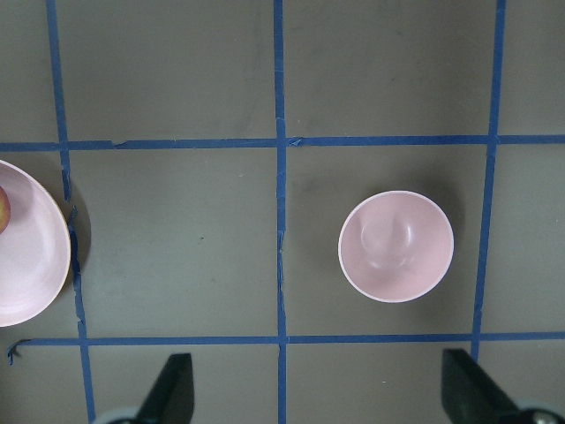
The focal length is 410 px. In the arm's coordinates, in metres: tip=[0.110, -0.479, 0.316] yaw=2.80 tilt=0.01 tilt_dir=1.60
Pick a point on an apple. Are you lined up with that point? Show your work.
Apple: at (4, 203)
Going straight down, the gripper lands at: (295, 231)
Offset right in the image ≈ -0.313 m
Offset up in the image ≈ 0.044 m
Image right, in the arm's axes = (cos(yaw), sin(yaw)) = (cos(2.80), sin(2.80)) = (-0.942, 0.335)
Image up, in the arm's axes = (-sin(yaw), cos(yaw)) = (-0.335, -0.942)
Move = offset right * image right + offset up * image up = -0.313 * (-0.942, 0.335) + 0.044 * (-0.335, -0.942) = (0.280, -0.146) m
New position = tip + move = (0.110, -0.479) + (0.280, -0.146) = (0.390, -0.625) m
Length of the move = sqrt(0.280^2 + (-0.146)^2) = 0.316 m
Lined up (within 0.02 m)? 0.316 >= 0.02, so no
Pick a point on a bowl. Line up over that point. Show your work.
Bowl: at (33, 240)
Going straight down, the gripper lands at: (295, 231)
Offset right in the image ≈ -0.301 m
Offset up in the image ≈ -0.002 m
Image right, in the arm's axes = (cos(yaw), sin(yaw)) = (cos(2.80), sin(2.80)) = (-0.942, 0.335)
Image up, in the arm's axes = (-sin(yaw), cos(yaw)) = (-0.335, -0.942)
Move = offset right * image right + offset up * image up = -0.301 * (-0.942, 0.335) + (-0.002) * (-0.335, -0.942) = (0.284, -0.099) m
New position = tip + move = (0.110, -0.479) + (0.284, -0.099) = (0.394, -0.578) m
Length of the move = sqrt(0.284^2 + (-0.099)^2) = 0.301 m
Lined up before moving (within 0.02 m)? 0.301 >= 0.02, so no
